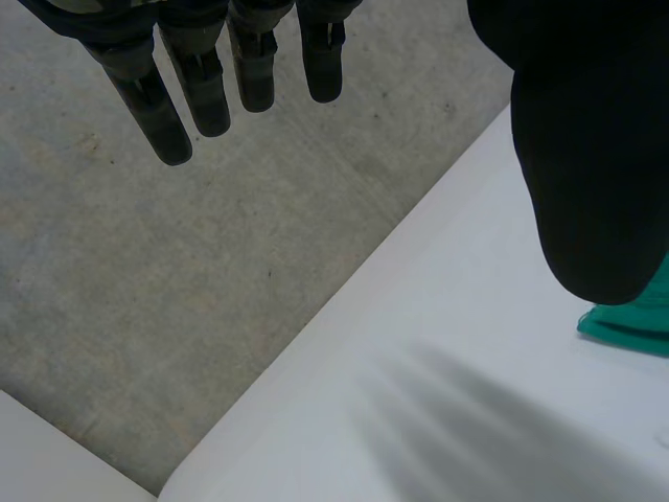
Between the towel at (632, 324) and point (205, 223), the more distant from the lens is point (205, 223).
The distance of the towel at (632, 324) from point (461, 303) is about 15 centimetres.
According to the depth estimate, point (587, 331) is 24 centimetres from the camera.
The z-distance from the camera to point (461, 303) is 37 centimetres.
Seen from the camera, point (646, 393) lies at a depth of 20 centimetres.
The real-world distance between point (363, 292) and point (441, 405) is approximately 29 centimetres.
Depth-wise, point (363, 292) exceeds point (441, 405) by 29 centimetres.
